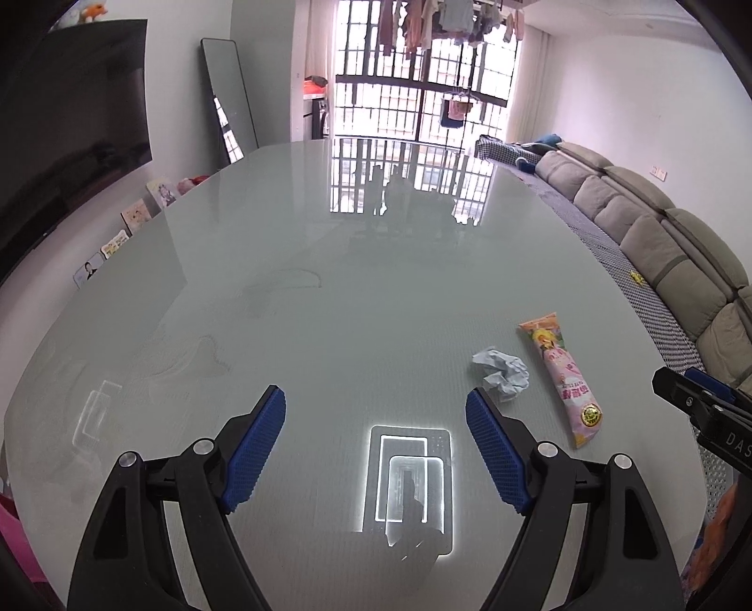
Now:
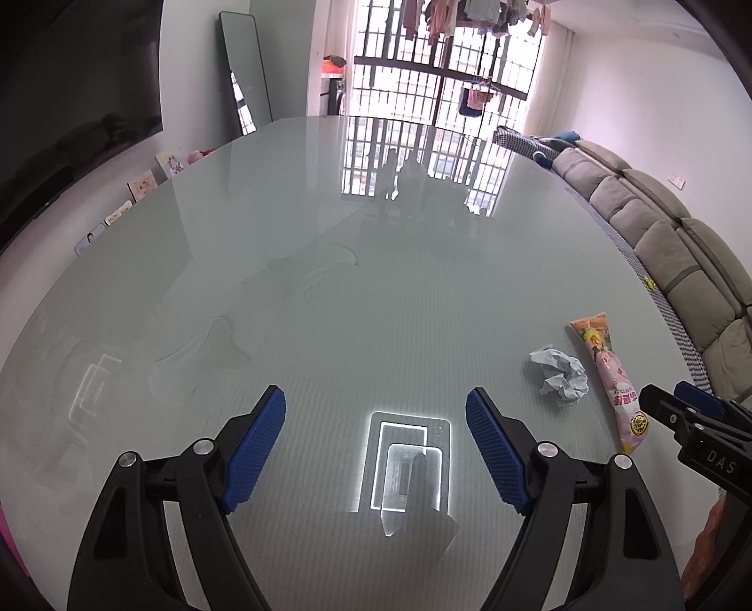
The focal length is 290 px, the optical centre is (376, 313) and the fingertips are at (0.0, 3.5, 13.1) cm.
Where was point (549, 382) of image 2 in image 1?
[487, 380]
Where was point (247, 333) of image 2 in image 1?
[233, 350]
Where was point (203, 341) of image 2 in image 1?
[195, 358]
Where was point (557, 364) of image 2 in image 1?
[494, 363]
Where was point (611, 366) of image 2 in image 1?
[560, 362]
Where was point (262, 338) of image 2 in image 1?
[246, 353]
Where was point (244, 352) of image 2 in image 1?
[231, 368]
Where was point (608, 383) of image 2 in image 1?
[556, 379]
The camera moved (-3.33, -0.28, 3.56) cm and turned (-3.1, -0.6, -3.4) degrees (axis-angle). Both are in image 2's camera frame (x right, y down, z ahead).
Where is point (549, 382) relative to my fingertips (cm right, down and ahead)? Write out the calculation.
In image 1: (487, 380)
Lens distortion: too large to triangulate
Estimated depth ≈ 16.2 cm
Right of the camera ≈ 11.3 cm
Down from the camera ≈ 4.5 cm
Offset = (right, down, depth) - fingertips = (11.3, 4.5, 16.2) - (0.0, 3.5, 13.1) = (11.3, 1.0, 3.1) cm
If I closed now, would that point be between the fingertips? no
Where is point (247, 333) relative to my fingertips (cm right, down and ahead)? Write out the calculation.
In image 1: (233, 350)
Lens distortion: too large to triangulate
Estimated depth ≈ 17.8 cm
Right of the camera ≈ -8.5 cm
Down from the camera ≈ 1.3 cm
Offset = (right, down, depth) - fingertips = (-8.5, 1.3, 17.8) - (0.0, 3.5, 13.1) = (-8.5, -2.2, 4.7) cm
If I closed now, would that point be between the fingertips? no
